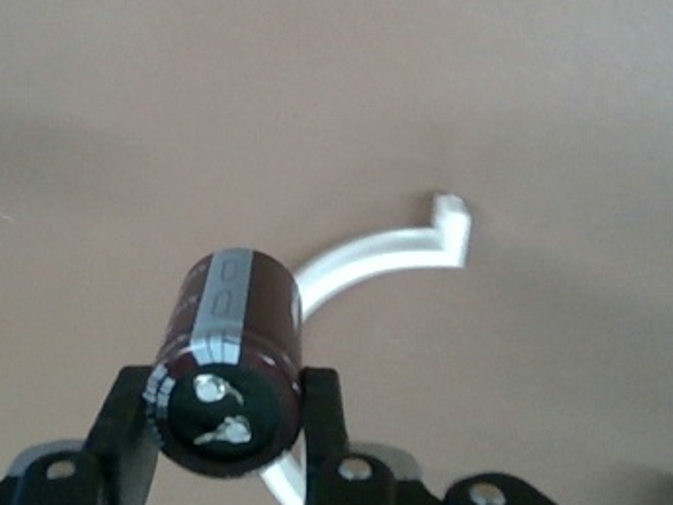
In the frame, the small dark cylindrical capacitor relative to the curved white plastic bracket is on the left.
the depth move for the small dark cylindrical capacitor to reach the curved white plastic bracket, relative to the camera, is farther
